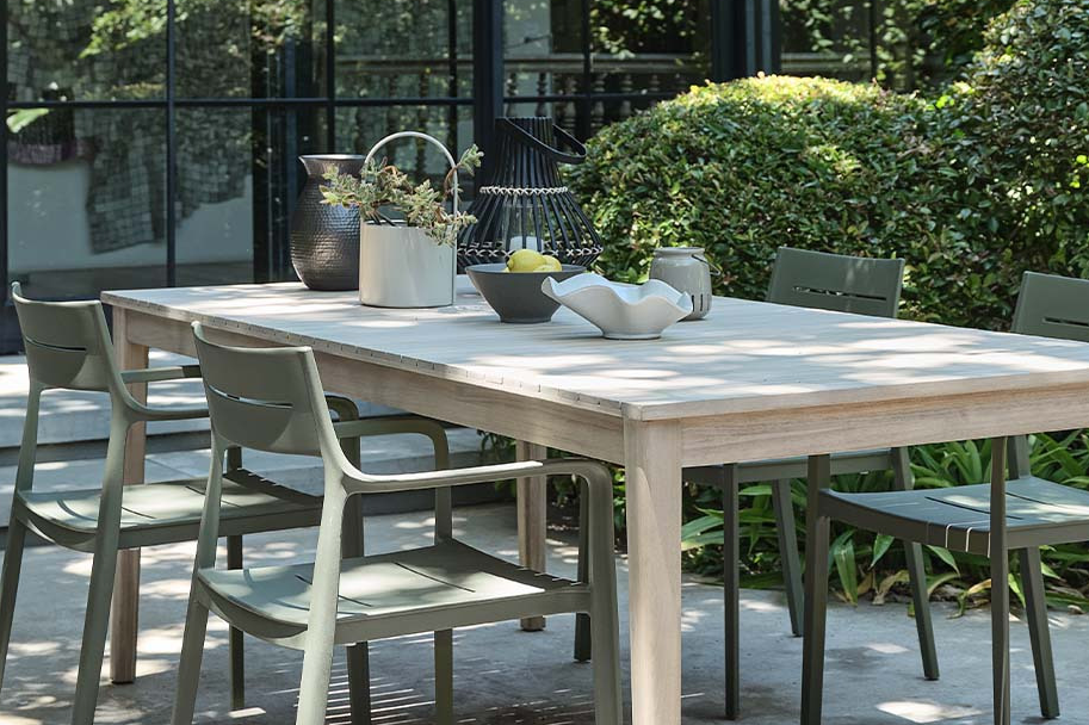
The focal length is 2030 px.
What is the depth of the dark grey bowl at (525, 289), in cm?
371.1
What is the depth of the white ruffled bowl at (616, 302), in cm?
345.1
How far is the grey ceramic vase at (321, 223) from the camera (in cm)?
435.2
